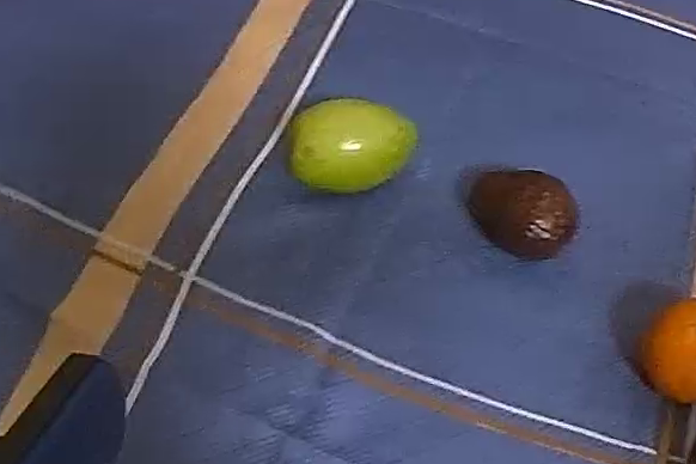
If the photo were rotated a quarter turn clockwise, would the dark round fruit at x=526, y=212 end up nearer the bottom or top? Answer: Bottom
Which side of the dark round fruit at x=526, y=212, left or right as the camera sees it, would you poke so that it slides farther from the green fruit at x=347, y=147? Answer: Left
